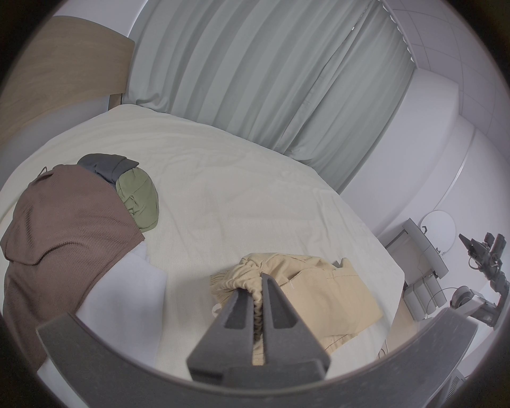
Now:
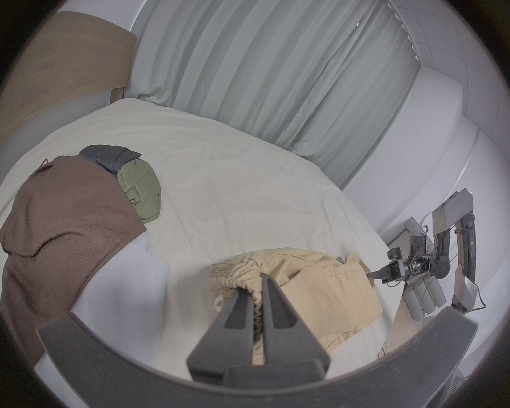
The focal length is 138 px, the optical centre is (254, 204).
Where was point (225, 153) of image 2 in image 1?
[222, 160]
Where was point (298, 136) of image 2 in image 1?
[295, 141]
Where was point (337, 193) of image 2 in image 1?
[334, 197]
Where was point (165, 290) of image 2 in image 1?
[164, 297]
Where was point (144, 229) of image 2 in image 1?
[143, 239]
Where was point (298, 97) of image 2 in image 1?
[294, 102]
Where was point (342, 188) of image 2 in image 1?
[339, 192]
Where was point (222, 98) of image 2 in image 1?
[219, 105]
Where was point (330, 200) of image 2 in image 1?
[327, 205]
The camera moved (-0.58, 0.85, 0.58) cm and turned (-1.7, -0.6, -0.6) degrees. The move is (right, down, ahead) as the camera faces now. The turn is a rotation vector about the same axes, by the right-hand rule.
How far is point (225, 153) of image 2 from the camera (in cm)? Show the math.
Same point in image 1: (222, 160)
Lens distortion: small
Without the rotation = (222, 160) rotated by (1.7, 0.6, 0.6) degrees = (224, 155)
Parallax in y = 155 - 153 = 2 px, too small to triangulate
Depth by eye ≈ 54.5 cm
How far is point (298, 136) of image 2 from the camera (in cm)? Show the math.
Same point in image 1: (295, 141)
Lens distortion: too large to triangulate
Depth by eye ≈ 130.1 cm
